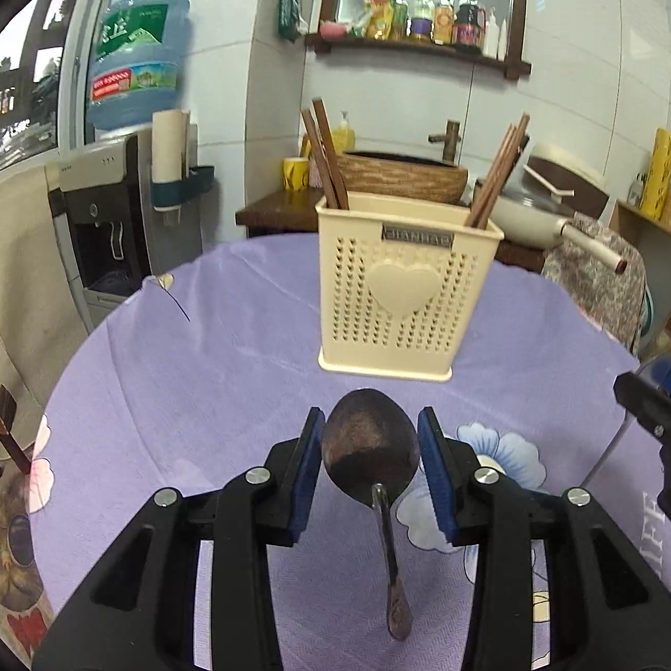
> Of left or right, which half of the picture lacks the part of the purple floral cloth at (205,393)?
Right.
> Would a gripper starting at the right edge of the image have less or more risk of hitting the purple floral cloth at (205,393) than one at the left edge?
Less.
